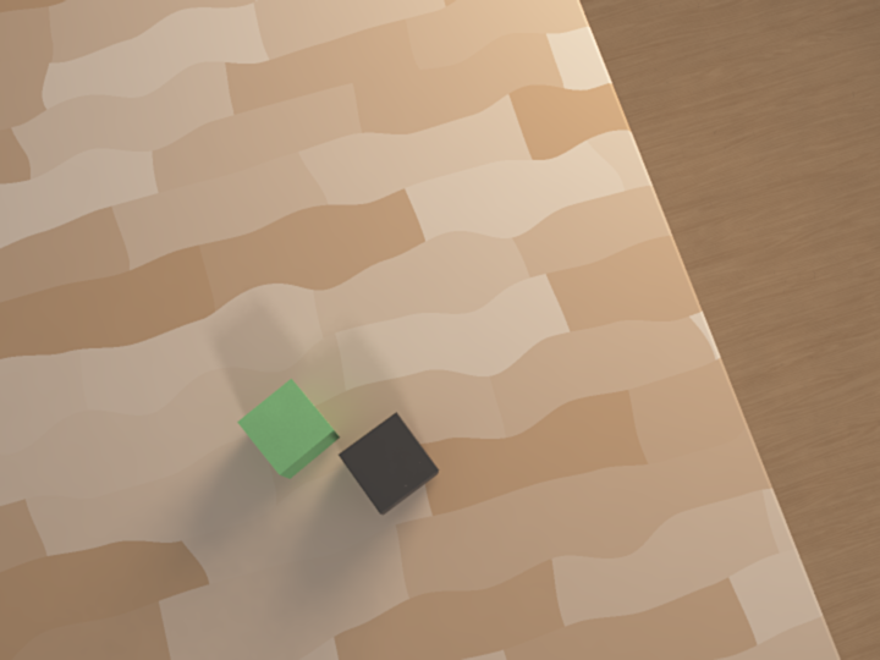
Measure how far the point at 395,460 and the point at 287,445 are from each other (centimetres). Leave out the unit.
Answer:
4.5
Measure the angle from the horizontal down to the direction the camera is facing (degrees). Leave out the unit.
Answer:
77
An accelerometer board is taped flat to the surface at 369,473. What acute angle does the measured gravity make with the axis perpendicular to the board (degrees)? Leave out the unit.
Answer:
0
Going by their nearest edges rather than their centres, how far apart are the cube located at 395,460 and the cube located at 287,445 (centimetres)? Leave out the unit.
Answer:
0.9
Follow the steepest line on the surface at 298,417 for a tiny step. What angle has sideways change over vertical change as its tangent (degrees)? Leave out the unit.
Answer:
90
